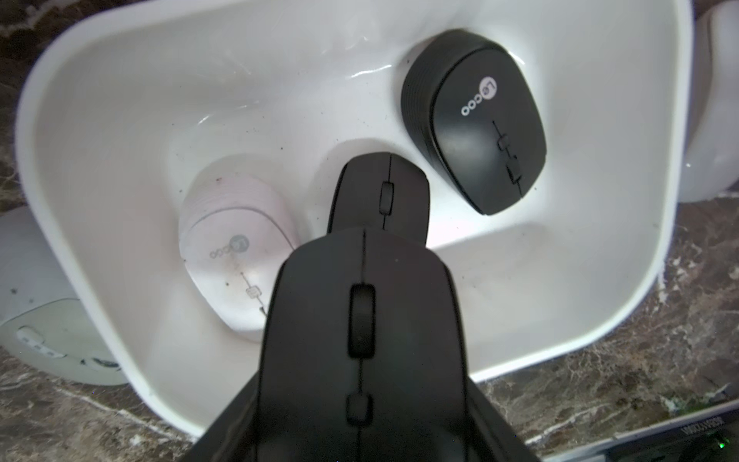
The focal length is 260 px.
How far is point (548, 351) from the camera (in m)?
0.132
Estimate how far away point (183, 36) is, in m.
0.085
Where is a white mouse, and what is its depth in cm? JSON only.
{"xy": [237, 228], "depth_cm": 12.8}
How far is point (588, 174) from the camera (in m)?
0.141
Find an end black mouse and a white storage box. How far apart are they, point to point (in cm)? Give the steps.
End black mouse: pixel (468, 106), depth ≈ 12.6 cm
White storage box: pixel (170, 85), depth ≈ 10.9 cm
Offset in the image plane ≈ 13.2 cm
Depth offset = 12.6 - 10.9 = 1.7 cm
Straight-line distance = √(offset in the image plane² + depth offset²) = √(13.2² + 1.7²) = 13.3 cm
